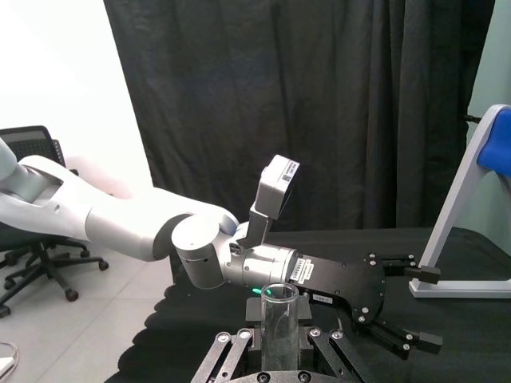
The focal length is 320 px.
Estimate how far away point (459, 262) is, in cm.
54.8
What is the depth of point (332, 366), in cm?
13.0
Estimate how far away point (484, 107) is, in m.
1.048
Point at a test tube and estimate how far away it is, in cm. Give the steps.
Position in the image: (277, 347)
Edge pixels: (261, 327), (298, 327)
Size in the image = 298 − 261 = 37 px
Physical size ≈ 1.7 cm
Distance from the camera = focal length × physical size / size in the image = 320 × 1.7 / 37 = 14.7 cm
